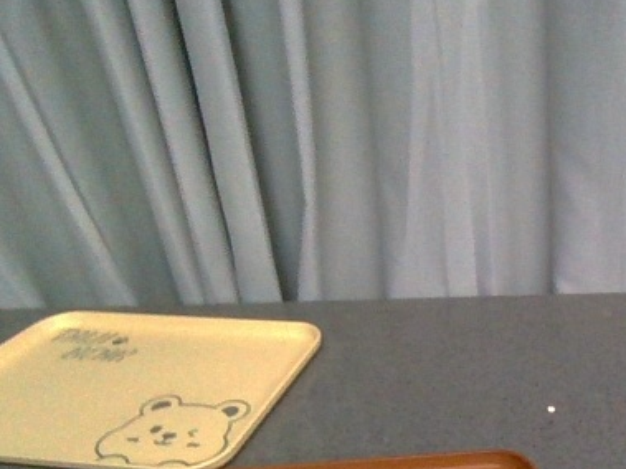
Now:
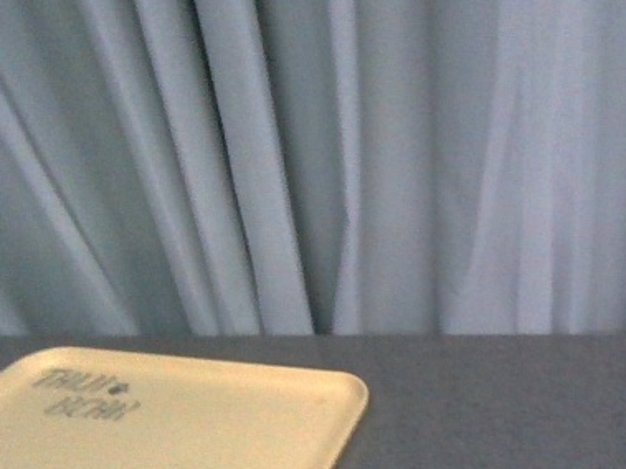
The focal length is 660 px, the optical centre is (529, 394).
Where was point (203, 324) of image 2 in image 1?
[191, 296]
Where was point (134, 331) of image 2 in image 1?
[134, 302]
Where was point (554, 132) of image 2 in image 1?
[464, 127]
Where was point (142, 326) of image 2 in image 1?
[141, 298]
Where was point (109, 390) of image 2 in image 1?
[113, 342]
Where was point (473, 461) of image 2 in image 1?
[401, 381]
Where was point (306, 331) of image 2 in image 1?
[275, 298]
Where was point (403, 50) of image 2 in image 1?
[343, 65]
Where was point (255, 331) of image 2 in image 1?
[233, 299]
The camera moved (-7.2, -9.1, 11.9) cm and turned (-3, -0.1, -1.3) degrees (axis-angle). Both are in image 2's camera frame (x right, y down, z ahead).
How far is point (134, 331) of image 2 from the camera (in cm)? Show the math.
Match in image 1: (134, 302)
Lens distortion: small
Without the rotation = (134, 302) rotated by (3, 0.1, 1.3) degrees = (135, 258)
Parallax in y = 258 - 331 = -73 px
Pixels from centre = 258 - 394 = -136 px
Depth = (focal length * move down - pixels from centre * move ahead) / parallax = (660 * (-9.1) - (-136) * 11.9) / (-73) = (-6006 - (-1618.4)) / (-73) = -4387.6 / (-73) = 60.1 cm
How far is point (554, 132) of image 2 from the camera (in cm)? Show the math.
Match in image 1: (464, 127)
Lens distortion: small
Without the rotation = (464, 127) rotated by (3, 0.1, 1.3) degrees = (470, 84)
Parallax in x = 470 - 554 = -84 px
Pixels from centre = 470 - 529 = -59 px
Depth = (focal length * move right - pixels from centre * move ahead) / parallax = (660 * (-7.2) - (-59) * 11.9) / (-84) = (-4752 - (-702.1)) / (-84) = -4049.9 / (-84) = 48.2 cm
